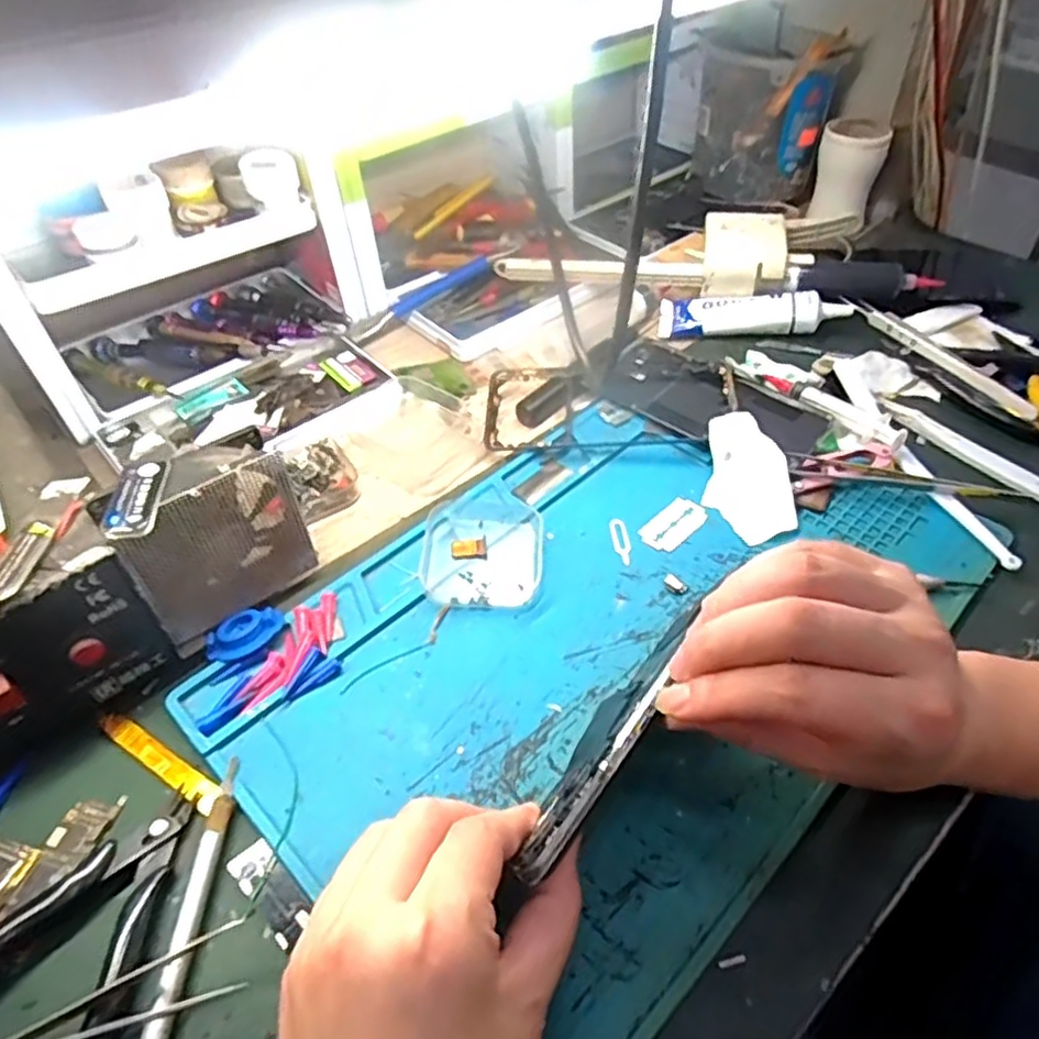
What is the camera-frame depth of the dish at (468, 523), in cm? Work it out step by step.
Edge pixels: (492, 478), (492, 608)
Actual size parallel to the image plane ≈ 7.2 cm
Size in pixels = 608 − 478 = 130 px
Focal length ≈ 730 px
Distance = focal length × actual size ÷ size in pixels = 730 × 7.2 ÷ 130 = 40.4 cm
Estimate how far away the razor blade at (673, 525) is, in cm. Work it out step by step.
Edge pixels: (649, 546), (698, 504)
Actual size parallel to the image plane ≈ 3.7 cm
Size in pixels = √((698 − 649)² + (546 − 504)²) = 65 px
Distance = focal length × actual size ÷ size in pixels = 730 × 3.7 ÷ 65 = 41.6 cm
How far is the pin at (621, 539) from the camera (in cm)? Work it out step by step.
Edge pixels: (614, 518), (628, 565)
Actual size parallel to the image plane ≈ 2.8 cm
Size in pixels = √((628 − 614)² + (565 − 518)²) = 49 px
Distance = focal length × actual size ÷ size in pixels = 730 × 2.8 ÷ 49 = 41.7 cm
